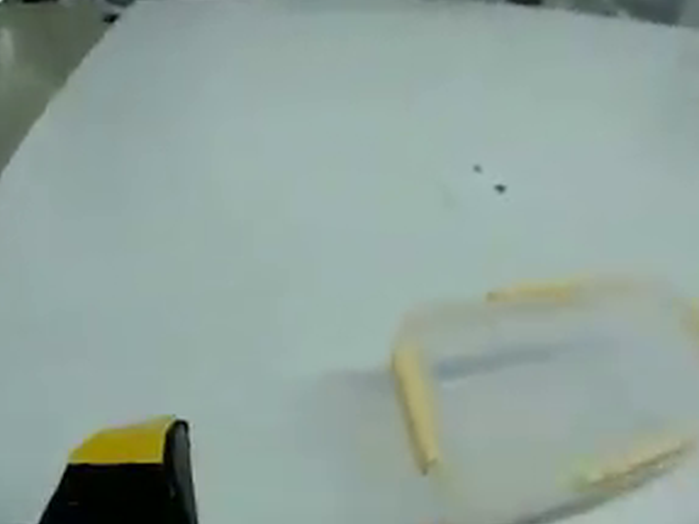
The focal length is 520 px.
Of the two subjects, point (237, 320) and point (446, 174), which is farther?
point (446, 174)

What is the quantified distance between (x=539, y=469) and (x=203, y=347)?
8.60 inches

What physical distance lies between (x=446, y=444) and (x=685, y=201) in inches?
14.68

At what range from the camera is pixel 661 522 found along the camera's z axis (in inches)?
9.04

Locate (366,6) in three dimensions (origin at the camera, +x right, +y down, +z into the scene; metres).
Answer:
(0.013, -0.452, 0.847)

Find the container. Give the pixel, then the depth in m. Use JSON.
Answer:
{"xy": [551, 396], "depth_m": 0.301}

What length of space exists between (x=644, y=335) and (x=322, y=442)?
237mm

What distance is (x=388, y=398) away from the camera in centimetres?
30.6

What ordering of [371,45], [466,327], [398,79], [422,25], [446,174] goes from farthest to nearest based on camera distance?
[422,25] > [371,45] > [398,79] > [446,174] > [466,327]

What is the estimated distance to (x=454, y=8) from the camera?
0.871 metres

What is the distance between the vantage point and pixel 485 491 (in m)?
0.259

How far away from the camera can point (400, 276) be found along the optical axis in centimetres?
37.8

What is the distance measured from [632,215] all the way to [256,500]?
399 millimetres

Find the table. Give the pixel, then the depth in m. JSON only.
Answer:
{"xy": [186, 230], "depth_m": 0.409}

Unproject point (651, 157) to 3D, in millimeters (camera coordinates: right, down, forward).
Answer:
(343, -115, 510)

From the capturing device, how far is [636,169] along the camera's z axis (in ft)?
1.602

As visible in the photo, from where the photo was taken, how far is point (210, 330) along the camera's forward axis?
34.0 cm

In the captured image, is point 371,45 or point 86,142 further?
point 371,45

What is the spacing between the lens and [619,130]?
0.550m
